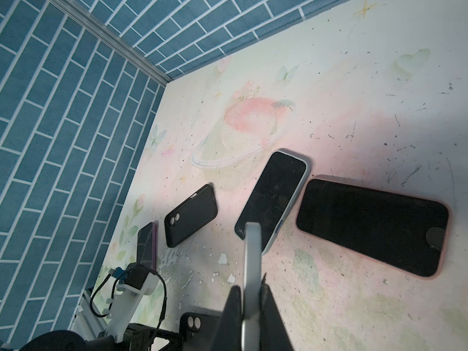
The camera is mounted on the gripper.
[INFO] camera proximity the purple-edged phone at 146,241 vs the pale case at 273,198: The pale case
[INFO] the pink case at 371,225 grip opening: 2.8 inches
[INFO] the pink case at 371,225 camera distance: 8.9 inches
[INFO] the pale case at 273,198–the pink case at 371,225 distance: 5.2 inches
